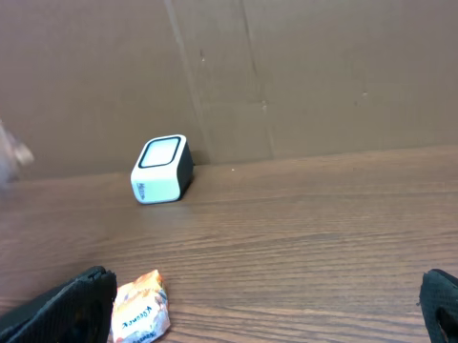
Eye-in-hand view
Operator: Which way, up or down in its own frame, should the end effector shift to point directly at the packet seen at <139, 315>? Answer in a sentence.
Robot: It's down in the gripper's frame.
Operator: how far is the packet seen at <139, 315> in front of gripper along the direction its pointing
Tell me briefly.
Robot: 13.8cm ahead.
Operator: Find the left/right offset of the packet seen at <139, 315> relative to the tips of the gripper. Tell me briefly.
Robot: 13.0cm to the left.
